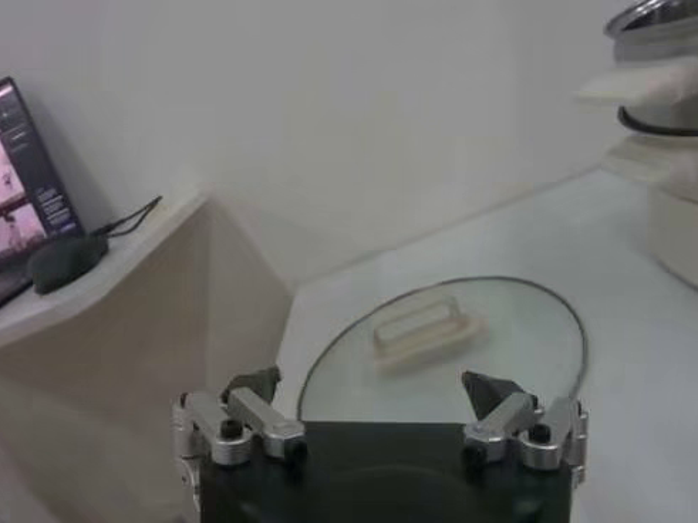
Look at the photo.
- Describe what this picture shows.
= A robot gripper is positioned above a white surface holding a round glass lid with a cream handle, with stacked cookware to the right and a screen and a dark mouse-like object on a ledge to the left.
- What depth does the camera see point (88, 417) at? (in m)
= 0.893
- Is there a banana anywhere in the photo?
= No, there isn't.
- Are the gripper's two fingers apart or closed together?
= The gripper's fingers are apart.
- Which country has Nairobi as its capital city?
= Nairobi is the capital of Kenya.
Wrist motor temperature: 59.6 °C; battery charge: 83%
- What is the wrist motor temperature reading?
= The wrist motor temperature is 59.6 °C.
